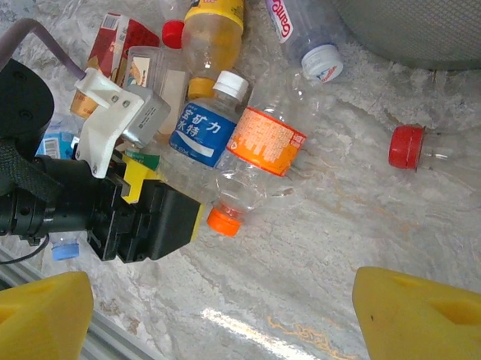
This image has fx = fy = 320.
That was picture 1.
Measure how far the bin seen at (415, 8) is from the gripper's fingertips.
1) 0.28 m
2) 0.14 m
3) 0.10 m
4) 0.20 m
4)
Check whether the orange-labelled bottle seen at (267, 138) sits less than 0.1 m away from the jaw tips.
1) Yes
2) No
2)
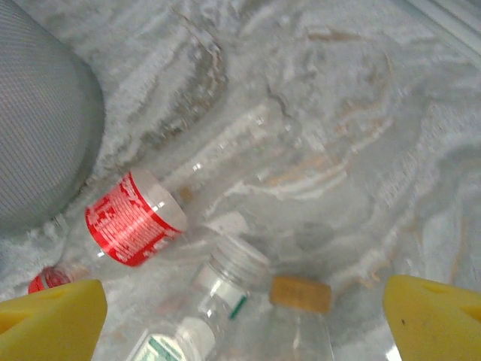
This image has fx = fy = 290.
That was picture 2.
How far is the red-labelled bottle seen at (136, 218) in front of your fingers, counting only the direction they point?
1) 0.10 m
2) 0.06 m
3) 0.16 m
1)
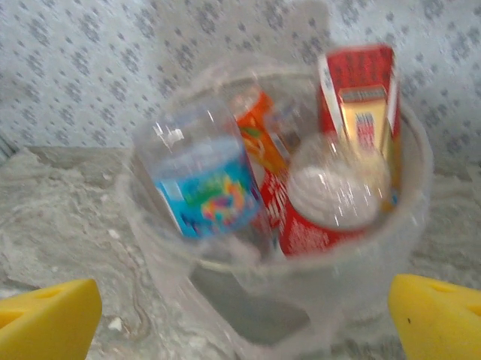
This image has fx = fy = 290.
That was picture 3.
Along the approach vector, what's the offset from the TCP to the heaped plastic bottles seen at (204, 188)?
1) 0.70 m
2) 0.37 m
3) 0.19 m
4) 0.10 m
4)
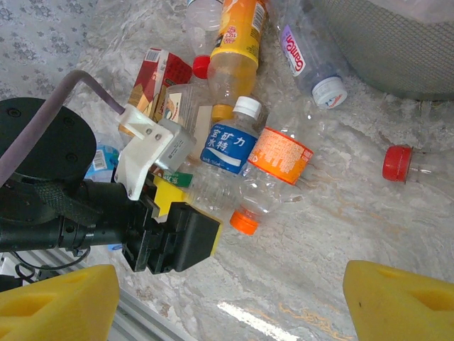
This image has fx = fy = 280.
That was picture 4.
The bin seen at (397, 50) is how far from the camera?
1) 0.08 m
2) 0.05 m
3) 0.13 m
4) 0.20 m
4)
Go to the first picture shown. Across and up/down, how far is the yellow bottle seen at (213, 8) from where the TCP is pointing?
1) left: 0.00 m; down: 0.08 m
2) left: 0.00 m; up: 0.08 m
2)
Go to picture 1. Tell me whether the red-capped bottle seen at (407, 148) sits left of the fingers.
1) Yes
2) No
2)
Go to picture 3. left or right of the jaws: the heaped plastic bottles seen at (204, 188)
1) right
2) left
2)
